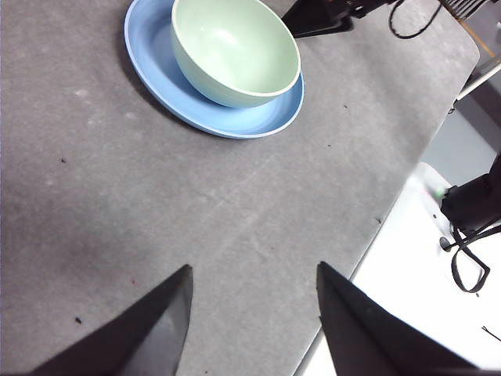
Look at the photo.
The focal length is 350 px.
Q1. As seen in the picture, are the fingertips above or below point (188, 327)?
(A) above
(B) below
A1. A

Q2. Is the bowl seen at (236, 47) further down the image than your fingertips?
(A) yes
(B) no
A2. B

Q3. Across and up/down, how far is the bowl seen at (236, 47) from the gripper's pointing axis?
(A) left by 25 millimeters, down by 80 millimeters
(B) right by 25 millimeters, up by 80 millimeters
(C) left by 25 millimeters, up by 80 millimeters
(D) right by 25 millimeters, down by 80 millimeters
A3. C

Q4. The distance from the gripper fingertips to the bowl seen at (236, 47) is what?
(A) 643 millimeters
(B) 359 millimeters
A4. B

